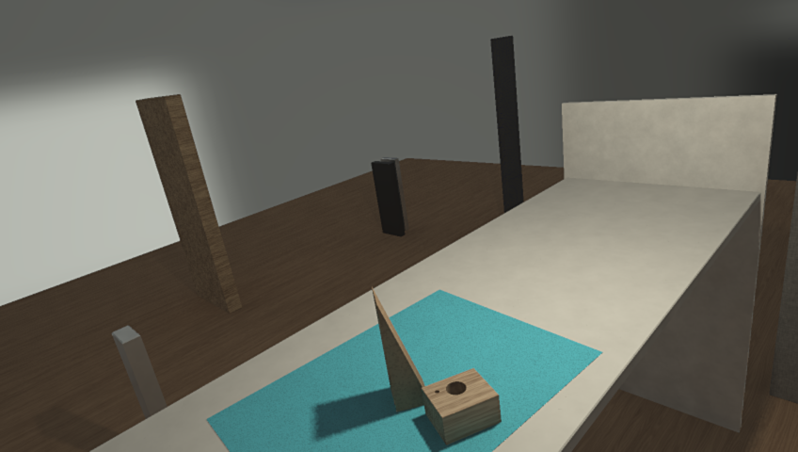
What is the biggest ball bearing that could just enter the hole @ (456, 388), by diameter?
3 centimeters

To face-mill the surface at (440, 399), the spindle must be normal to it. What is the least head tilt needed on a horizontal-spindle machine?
90°

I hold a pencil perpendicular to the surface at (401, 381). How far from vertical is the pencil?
90°

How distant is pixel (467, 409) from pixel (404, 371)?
12 centimeters

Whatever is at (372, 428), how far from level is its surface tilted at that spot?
0°

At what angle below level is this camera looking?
19°

